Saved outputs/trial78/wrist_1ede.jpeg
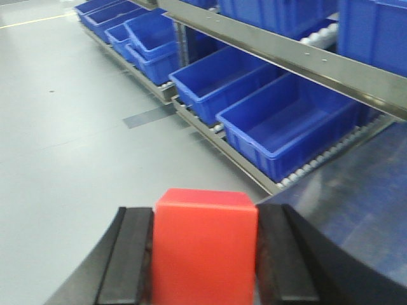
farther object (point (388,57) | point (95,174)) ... point (95,174)
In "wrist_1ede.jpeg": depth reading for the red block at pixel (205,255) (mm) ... 103
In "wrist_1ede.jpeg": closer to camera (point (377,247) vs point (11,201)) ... point (377,247)
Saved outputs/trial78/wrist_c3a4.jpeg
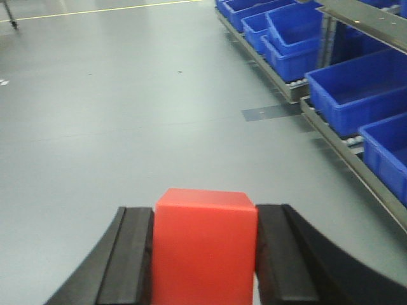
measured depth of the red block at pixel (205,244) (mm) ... 106
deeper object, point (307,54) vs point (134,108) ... point (134,108)
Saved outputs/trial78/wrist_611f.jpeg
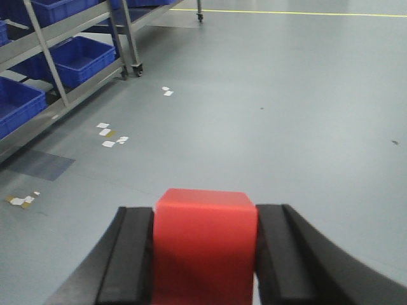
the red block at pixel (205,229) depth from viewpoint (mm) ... 103
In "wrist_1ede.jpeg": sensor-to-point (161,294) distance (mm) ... 103
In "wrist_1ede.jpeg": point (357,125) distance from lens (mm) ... 1239
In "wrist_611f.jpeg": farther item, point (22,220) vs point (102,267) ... point (22,220)
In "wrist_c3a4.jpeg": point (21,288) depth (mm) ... 1149
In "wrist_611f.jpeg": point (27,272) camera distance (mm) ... 1201
